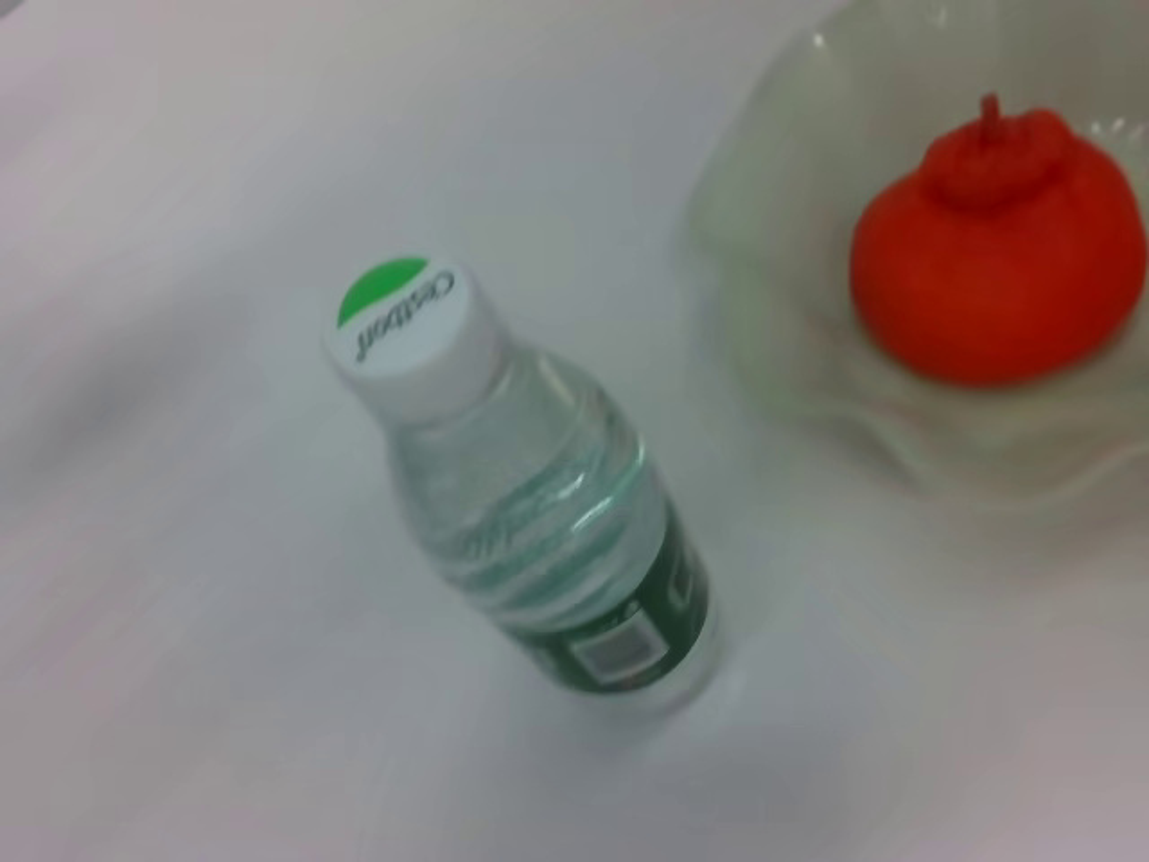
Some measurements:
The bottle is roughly 5.5 centimeters across.
